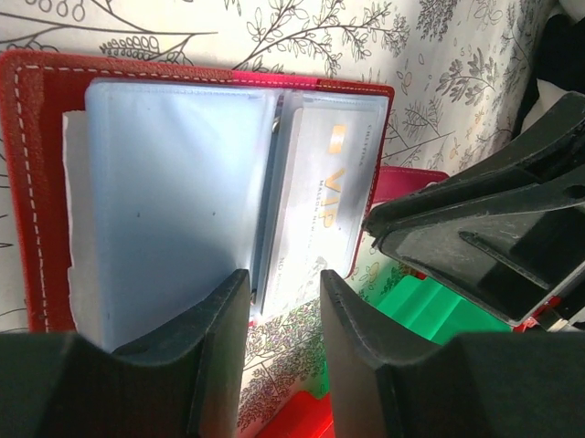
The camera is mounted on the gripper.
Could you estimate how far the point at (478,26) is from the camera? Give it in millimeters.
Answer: 244 mm
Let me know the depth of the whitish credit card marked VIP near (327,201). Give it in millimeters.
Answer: 163 mm
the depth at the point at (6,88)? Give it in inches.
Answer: 3.1 in
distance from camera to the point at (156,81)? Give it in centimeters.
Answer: 9.8 cm
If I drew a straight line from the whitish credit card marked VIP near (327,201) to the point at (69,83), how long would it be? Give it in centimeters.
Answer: 10.3 cm
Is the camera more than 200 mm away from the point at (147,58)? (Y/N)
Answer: N
